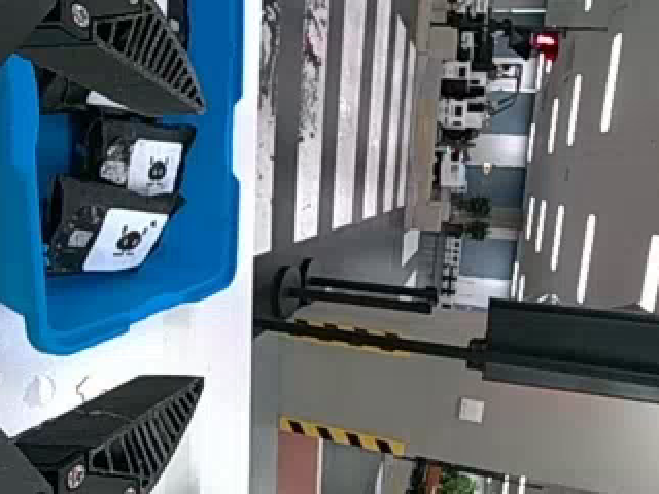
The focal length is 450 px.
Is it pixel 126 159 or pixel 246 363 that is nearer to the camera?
pixel 126 159

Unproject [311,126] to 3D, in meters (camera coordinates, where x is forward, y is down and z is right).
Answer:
(2.879, -0.775, -0.106)

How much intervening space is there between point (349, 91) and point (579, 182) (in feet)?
16.825

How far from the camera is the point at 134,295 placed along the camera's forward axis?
39.6 centimetres

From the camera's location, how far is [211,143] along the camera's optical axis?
0.479 m

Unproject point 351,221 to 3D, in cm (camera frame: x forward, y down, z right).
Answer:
(398.5, -23.0, 20.2)

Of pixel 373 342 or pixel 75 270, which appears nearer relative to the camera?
pixel 75 270

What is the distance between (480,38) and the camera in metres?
8.787

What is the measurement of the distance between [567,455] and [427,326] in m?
1.030

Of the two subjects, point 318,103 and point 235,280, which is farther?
point 318,103

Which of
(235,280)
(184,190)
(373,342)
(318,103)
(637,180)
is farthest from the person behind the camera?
(637,180)

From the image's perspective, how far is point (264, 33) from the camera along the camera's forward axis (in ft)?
7.158

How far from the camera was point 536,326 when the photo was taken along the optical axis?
1.640 m

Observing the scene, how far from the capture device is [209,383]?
2.036 ft

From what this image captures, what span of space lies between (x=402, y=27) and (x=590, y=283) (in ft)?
13.221

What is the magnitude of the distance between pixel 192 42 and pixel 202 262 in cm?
22.7

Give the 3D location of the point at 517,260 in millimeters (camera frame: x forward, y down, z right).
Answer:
(11575, 362, 5073)

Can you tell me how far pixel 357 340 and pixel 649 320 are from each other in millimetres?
1105

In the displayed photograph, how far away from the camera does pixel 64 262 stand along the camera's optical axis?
0.353 m

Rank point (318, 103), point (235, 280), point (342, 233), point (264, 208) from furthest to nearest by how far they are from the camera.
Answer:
1. point (342, 233)
2. point (318, 103)
3. point (264, 208)
4. point (235, 280)

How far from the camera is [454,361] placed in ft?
7.977

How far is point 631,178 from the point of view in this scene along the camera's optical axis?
4.577 m

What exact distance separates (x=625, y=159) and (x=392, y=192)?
274.9 centimetres
